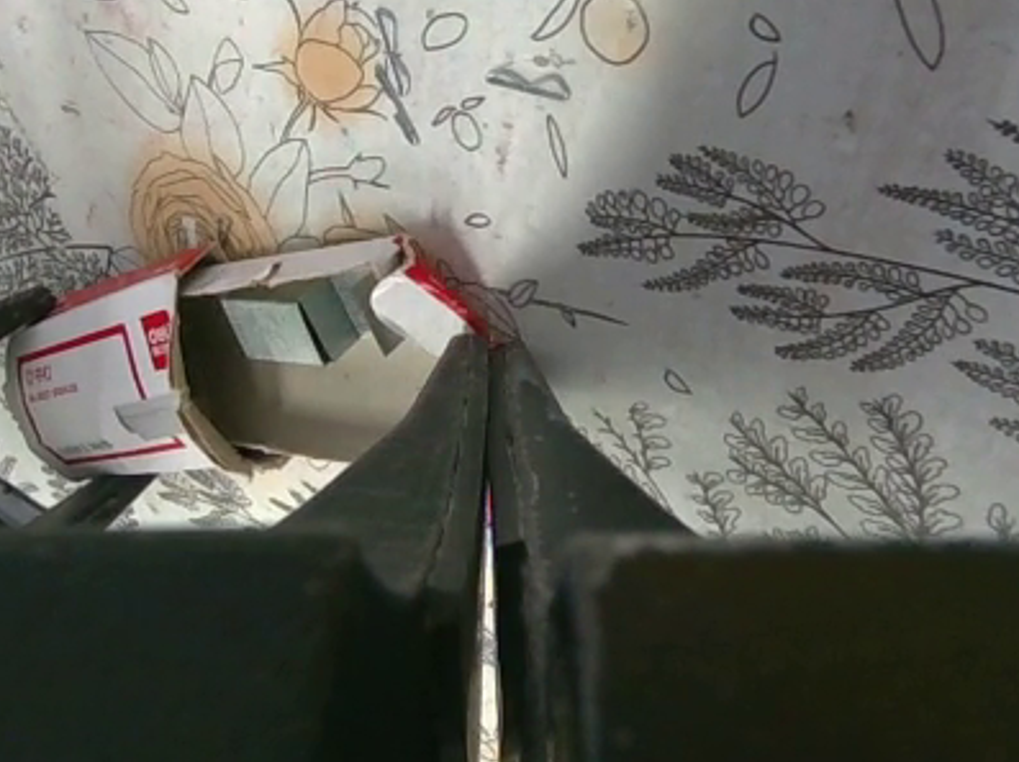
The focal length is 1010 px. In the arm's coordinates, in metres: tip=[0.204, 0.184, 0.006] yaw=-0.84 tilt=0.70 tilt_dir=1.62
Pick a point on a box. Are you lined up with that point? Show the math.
Box: at (137, 381)
Spot straight below the gripper: (507, 353)
Offset right in the picture ≈ -0.067 m
Offset up in the picture ≈ -0.019 m
Picture right, in the arm's axes = (cos(yaw), sin(yaw)) = (cos(-0.84), sin(-0.84)) = (0.667, -0.745)
Picture up, in the arm's axes = (-sin(yaw), cos(yaw)) = (0.745, 0.667)
Move = offset right × picture right + offset up × picture up = -0.067 × (0.667, -0.745) + (-0.019) × (0.745, 0.667) = (-0.059, 0.037) m
Goal = tip + move = (0.204, 0.184) + (-0.059, 0.037) = (0.145, 0.221) m
Length of the move = √((-0.059)² + 0.037²) = 0.070 m
Lined up (within 0.02 m)? 0.070 ≥ 0.02, so no
